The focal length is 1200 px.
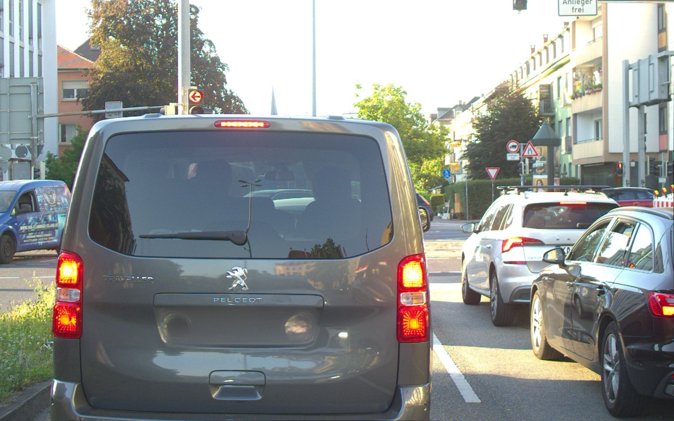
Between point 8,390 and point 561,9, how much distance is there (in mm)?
16116

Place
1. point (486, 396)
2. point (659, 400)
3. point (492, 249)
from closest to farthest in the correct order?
point (659, 400), point (486, 396), point (492, 249)

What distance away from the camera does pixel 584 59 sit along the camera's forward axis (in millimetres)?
73094

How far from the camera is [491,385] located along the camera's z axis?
957 centimetres

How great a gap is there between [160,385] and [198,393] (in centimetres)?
18

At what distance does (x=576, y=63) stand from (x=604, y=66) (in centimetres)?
691

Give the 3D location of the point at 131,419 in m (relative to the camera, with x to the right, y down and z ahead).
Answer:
(-0.94, 0.98, 5.55)

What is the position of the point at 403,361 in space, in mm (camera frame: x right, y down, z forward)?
(320, 714, 5574)

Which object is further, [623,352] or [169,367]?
[623,352]

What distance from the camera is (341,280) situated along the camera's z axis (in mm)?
5483

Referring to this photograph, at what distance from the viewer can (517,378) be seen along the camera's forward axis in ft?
32.8

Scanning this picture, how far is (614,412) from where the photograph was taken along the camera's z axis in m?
8.01

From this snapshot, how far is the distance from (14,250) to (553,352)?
17698 millimetres

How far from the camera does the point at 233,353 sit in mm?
5506

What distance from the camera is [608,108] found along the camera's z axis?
70.4m

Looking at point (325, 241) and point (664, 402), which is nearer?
point (325, 241)

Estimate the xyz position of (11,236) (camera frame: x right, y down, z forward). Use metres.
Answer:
(-6.95, 0.65, 25.82)

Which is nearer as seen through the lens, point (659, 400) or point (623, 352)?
point (659, 400)

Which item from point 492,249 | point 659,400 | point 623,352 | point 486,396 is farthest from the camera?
point 492,249

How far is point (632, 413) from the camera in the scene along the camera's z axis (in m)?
7.98

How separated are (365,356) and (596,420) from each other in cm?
326

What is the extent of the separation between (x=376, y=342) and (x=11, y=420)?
3029mm

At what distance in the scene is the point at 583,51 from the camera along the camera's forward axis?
73.0 m
